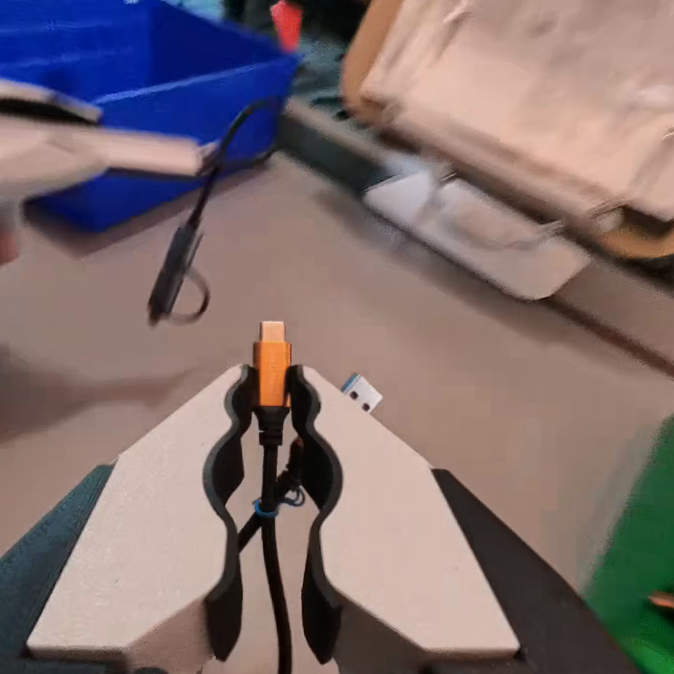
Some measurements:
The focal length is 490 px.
**whats closer to the camera the point at (505, 158) or the point at (19, 574)**
point at (19, 574)

**What's the depth of the point at (266, 459) in this frame? Use cm. Roughly is fine.**
14

**what depth is the point at (58, 93) at
Use cm. Roughly is fine.**
52

**how far apart the point at (58, 93) and the point at (86, 578)
Use cm. Roughly is fine.**
60

**How far does the camera sit from the point at (448, 45)? Use cm. Roughly is fine.**
48

**The point at (86, 578) vs the point at (329, 172), which is nearer the lens?**
point at (86, 578)

**How long would a straight line from the point at (448, 45) to the point at (505, 158) be? Use cm. Roughly is fine.**
11

**Estimate the true distance between the point at (19, 574) and the point at (266, 459). Use cm. Roughly is fine.**
8

